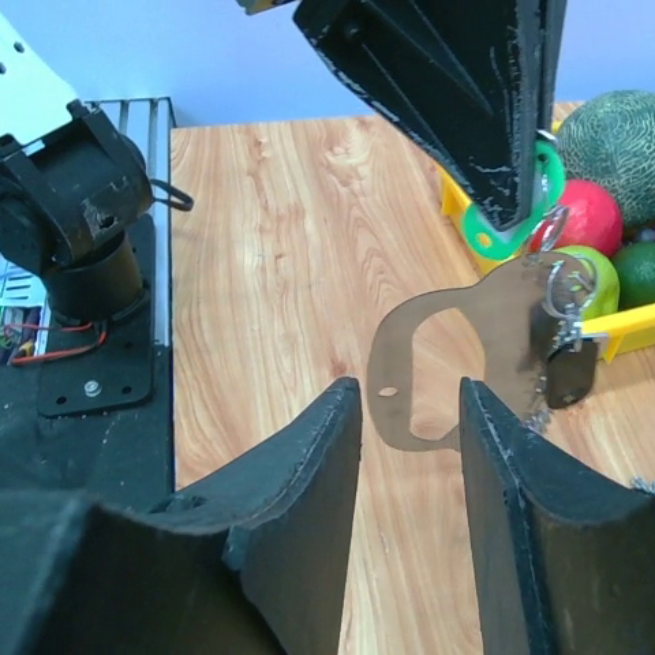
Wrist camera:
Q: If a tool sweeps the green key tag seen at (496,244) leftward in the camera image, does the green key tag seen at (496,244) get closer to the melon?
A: no
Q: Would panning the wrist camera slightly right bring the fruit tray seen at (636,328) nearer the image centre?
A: yes
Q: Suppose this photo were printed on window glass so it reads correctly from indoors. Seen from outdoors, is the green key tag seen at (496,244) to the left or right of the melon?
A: right
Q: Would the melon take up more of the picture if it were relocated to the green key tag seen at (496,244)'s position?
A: yes
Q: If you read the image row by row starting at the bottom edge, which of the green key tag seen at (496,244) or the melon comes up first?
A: the green key tag
